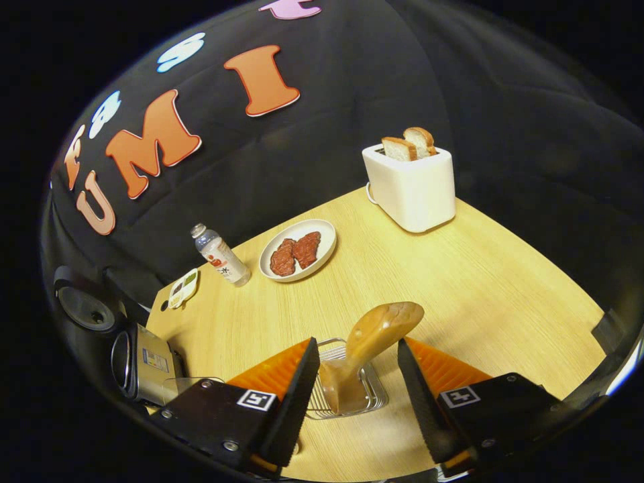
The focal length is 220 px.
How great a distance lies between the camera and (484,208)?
63.3cm

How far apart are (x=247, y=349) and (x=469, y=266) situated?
0.425 meters

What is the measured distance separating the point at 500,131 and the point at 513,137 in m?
0.047

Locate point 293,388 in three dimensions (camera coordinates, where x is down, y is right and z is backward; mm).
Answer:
(83, -18, -84)

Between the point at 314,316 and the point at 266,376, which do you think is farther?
the point at 314,316

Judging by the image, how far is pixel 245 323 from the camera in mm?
397

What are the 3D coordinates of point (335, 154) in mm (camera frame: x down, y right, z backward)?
(-313, 36, -634)

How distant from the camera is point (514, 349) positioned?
0.489 ft

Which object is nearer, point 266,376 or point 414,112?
point 266,376

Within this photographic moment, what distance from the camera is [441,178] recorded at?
31.6cm

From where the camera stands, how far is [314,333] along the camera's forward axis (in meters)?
0.316

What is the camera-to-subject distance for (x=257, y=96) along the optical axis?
1.545 ft

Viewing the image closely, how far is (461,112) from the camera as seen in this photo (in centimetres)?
47.0

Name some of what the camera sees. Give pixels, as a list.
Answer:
- chopstick holder (346, 396)
- wooden spoon (369, 343)

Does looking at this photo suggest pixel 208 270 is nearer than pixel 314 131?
No

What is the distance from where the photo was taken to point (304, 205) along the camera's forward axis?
72.1cm

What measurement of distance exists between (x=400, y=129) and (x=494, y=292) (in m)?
0.641

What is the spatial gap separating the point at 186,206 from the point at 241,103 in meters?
0.412
